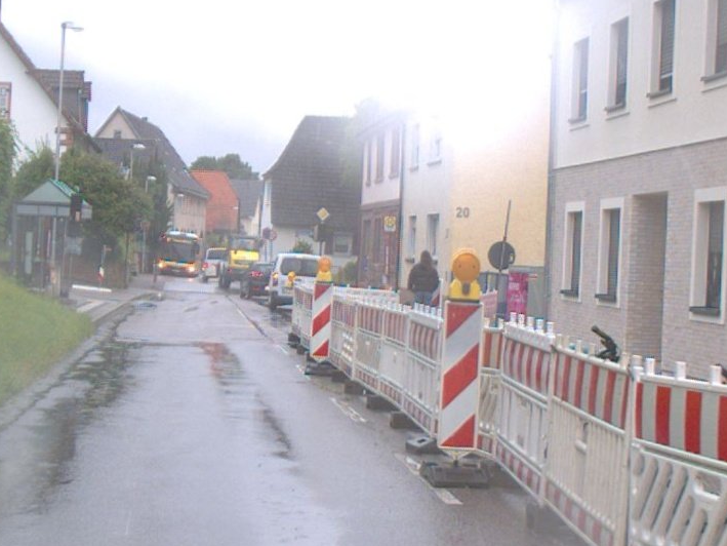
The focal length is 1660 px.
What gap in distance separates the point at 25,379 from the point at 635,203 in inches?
400

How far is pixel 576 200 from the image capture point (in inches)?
1151

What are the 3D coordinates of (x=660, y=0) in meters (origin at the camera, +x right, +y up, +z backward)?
(4.32, 3.79, -24.59)

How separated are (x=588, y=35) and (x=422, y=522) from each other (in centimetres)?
1948

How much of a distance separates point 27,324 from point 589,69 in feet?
33.8

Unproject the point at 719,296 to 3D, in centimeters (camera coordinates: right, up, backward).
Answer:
(464, -28, -2218)

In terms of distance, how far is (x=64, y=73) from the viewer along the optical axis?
72894 mm

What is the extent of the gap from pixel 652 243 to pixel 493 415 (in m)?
13.7

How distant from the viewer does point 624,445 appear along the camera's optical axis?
27.3ft

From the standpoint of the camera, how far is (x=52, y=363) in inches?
912

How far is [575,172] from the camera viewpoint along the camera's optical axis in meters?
29.3

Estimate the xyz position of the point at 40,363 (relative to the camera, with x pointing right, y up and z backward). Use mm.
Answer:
(-4424, -1186, -22439)

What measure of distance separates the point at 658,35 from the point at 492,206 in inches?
894

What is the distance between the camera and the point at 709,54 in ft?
73.0

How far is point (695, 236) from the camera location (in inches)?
885

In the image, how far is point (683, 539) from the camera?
744 centimetres

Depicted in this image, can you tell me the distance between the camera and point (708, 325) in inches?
860
